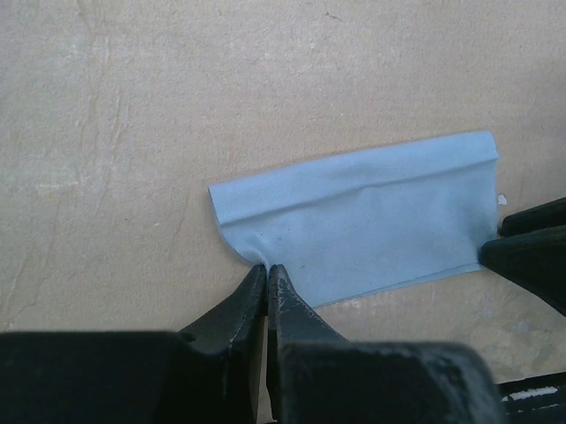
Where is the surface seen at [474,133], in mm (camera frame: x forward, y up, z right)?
(170, 41, 93)

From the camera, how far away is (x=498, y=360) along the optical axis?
0.180m

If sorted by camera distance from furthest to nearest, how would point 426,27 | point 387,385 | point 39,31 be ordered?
point 426,27
point 39,31
point 387,385

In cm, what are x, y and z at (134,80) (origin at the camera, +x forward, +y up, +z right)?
(13.9, 5.5, -6.2)

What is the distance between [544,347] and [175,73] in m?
0.233

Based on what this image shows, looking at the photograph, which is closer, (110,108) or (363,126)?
(110,108)

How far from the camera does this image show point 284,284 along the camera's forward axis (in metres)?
0.120

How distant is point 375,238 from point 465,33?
11.2 cm

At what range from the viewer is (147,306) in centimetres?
14.4

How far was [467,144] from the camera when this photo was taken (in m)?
0.170

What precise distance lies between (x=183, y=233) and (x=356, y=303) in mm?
86

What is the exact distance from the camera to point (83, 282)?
0.139m

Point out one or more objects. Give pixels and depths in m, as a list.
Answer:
- folded light-blue cloth (371,221): 0.162 m

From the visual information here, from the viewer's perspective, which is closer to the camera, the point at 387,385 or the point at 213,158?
the point at 387,385

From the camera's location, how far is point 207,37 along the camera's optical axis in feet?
0.474

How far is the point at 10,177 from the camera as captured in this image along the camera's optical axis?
13.2 centimetres

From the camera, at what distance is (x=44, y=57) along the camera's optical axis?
0.435 ft

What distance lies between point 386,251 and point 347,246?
0.020m
